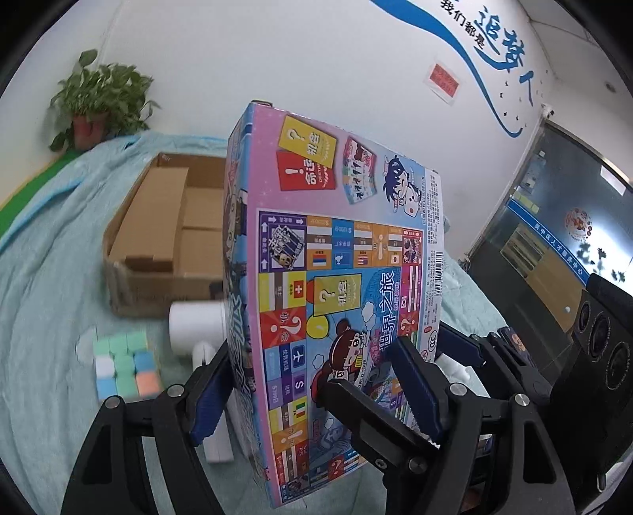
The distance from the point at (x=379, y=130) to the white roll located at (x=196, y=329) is 1.229 m.
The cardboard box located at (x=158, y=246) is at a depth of 0.232 m.
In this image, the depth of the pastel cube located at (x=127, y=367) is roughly 0.141 m.
